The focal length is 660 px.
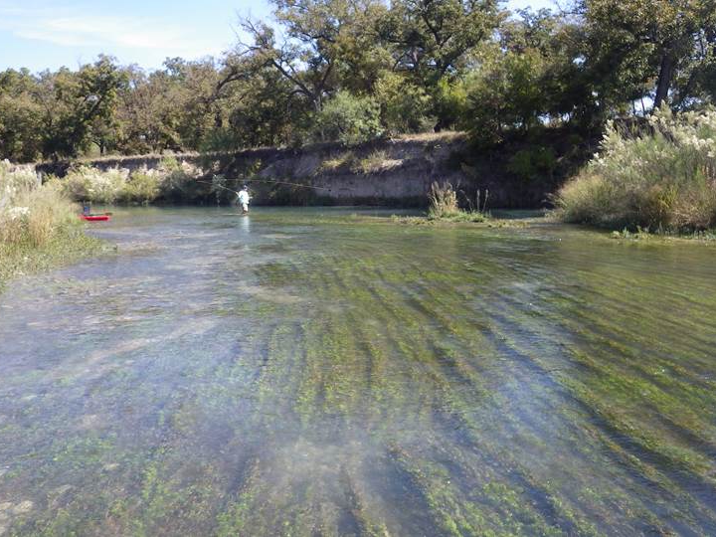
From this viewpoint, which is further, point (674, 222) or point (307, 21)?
point (307, 21)

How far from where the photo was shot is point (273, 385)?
6018 millimetres

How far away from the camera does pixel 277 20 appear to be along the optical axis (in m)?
47.6

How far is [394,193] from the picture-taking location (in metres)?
42.0

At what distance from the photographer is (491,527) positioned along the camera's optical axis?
12.0ft

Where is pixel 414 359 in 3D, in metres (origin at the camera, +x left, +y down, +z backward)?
(-0.57, 0.93, -6.80)

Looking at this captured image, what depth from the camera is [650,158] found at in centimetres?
1903

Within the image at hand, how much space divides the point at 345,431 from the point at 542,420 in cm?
154

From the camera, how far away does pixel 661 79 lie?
3177cm

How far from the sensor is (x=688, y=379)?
19.9 ft

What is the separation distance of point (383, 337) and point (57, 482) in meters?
4.23

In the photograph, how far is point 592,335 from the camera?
25.2 ft

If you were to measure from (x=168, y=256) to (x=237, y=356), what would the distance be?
9.54 m

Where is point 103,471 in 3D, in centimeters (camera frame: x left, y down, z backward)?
(168, 134, -428)

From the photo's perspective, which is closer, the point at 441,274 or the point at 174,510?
the point at 174,510

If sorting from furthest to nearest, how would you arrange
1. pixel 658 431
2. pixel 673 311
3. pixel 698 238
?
pixel 698 238, pixel 673 311, pixel 658 431

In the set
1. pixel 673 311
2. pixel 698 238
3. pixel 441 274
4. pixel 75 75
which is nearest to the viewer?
pixel 673 311

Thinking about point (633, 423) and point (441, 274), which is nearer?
point (633, 423)

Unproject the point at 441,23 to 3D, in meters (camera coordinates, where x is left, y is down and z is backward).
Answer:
(-5.31, -15.75, -42.75)

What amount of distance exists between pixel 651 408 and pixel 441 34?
4163 centimetres

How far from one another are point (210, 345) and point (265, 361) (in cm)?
92

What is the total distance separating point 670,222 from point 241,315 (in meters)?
13.8

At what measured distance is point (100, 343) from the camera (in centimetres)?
744
